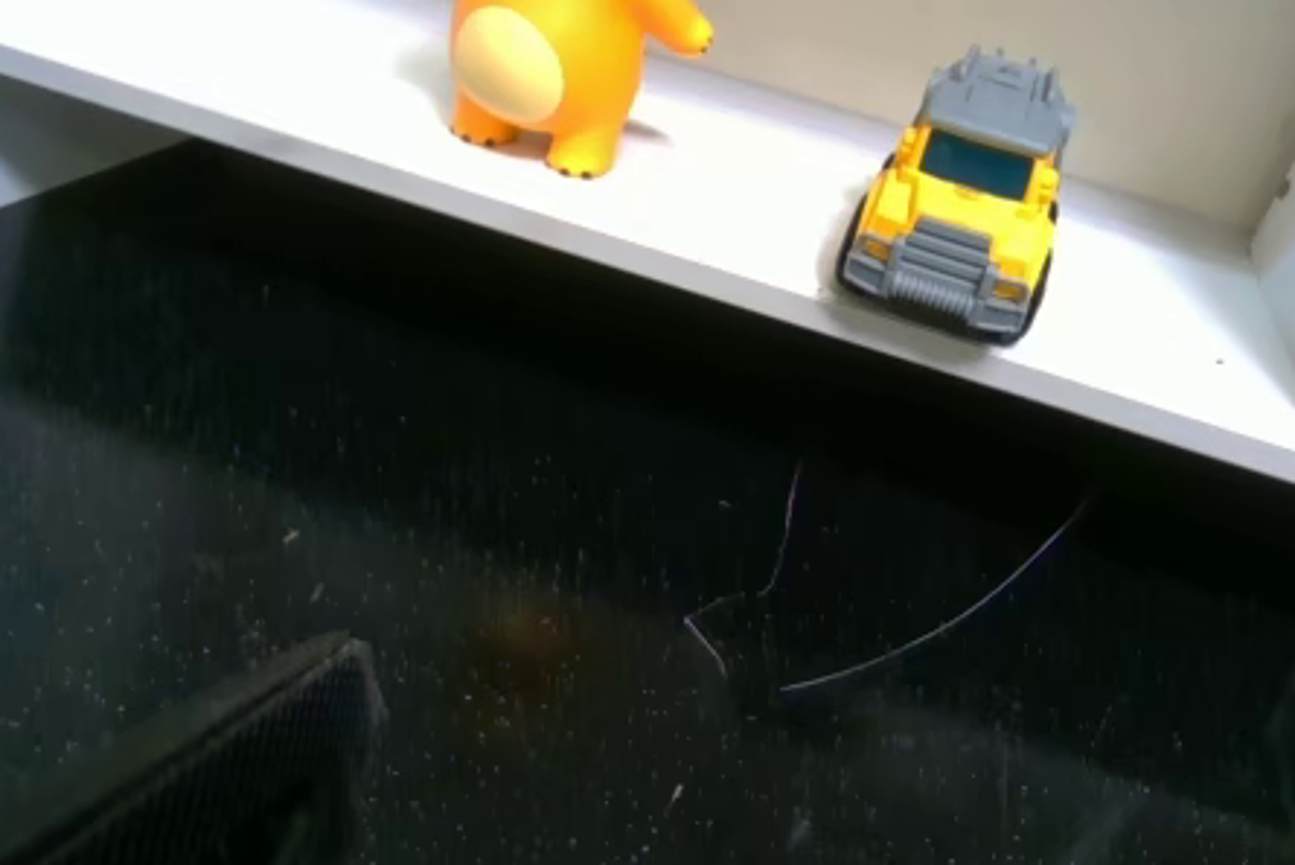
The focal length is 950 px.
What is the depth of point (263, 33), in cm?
39.1
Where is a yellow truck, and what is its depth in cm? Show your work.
Pixel: (950, 240)
Edge pixels: (891, 160), (1053, 216)
Apparent size = √((1053 - 891)² + (216 - 160)²) = 171 px
Physical size ≈ 5.0 cm
Depth = focal length · physical size / apparent size = 950 · 5.0 / 171 = 27.8 cm
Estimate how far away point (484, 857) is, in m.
0.230
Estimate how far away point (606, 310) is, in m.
0.447
